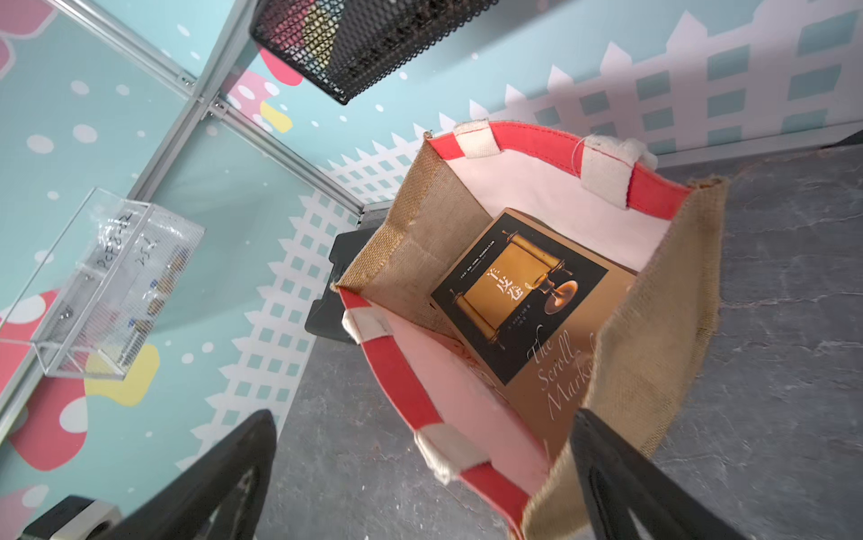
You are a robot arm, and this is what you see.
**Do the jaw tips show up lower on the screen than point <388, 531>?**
No.

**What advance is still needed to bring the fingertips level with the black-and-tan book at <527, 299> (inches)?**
Around 7.6 in to go.

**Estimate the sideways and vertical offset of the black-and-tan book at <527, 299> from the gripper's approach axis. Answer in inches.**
Move 4.0 in right and 3.1 in down.

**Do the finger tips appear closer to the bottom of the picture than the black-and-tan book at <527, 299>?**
Yes.

